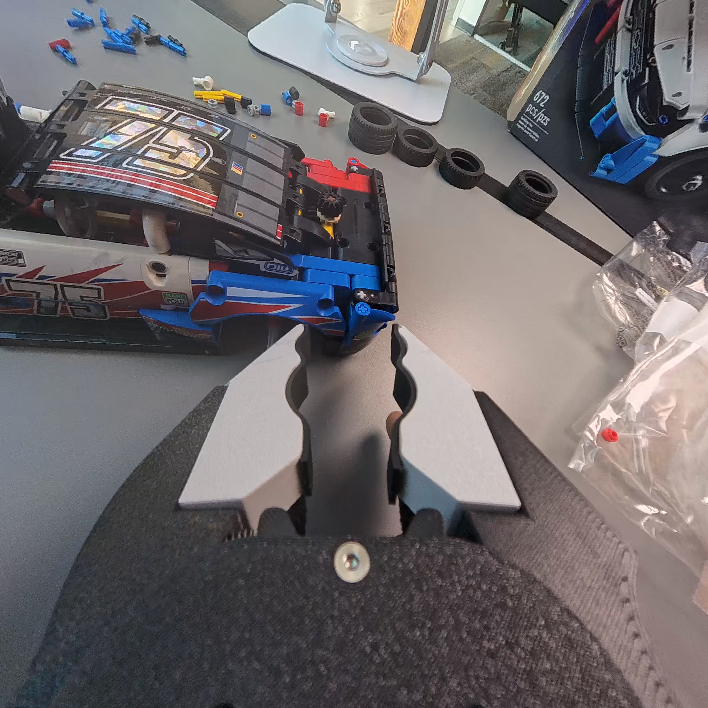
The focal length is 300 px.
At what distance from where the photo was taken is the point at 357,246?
0.507ft

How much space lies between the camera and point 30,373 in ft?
0.448

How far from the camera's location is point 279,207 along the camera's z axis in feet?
0.438

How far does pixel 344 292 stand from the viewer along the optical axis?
14.1 centimetres

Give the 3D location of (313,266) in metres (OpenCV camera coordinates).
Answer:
(-0.019, -0.041, 0.139)

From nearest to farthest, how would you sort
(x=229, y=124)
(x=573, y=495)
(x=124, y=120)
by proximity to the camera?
(x=573, y=495), (x=124, y=120), (x=229, y=124)

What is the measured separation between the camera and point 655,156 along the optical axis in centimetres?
28.5

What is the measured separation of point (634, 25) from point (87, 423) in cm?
50.4

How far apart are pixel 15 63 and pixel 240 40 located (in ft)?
0.652

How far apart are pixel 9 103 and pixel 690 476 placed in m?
0.354

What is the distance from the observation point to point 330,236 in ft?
0.486

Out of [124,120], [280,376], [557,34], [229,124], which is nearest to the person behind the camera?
[280,376]

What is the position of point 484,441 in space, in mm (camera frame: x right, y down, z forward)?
(33, 22, 76)

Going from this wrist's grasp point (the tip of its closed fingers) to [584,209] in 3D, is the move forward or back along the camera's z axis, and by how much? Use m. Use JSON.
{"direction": "forward", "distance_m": 0.177}

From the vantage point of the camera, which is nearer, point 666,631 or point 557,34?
point 666,631

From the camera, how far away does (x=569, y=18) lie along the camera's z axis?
0.306m

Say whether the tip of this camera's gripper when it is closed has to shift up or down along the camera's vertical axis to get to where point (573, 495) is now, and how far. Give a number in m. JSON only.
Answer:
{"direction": "down", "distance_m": 0.045}

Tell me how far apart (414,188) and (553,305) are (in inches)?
6.21

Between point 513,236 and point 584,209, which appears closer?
point 513,236

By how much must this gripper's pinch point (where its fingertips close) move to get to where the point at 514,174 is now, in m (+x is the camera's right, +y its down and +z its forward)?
(0.176, -0.182, 0.174)

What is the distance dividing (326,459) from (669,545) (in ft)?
0.599

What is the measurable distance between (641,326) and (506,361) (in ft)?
0.415

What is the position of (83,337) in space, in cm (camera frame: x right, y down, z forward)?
(-12.6, -0.7, 13.9)

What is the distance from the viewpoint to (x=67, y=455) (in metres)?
0.126

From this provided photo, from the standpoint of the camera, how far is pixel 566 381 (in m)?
0.211

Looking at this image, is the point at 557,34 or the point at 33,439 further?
the point at 557,34

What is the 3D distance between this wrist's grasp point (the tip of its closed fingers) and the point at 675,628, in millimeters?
227
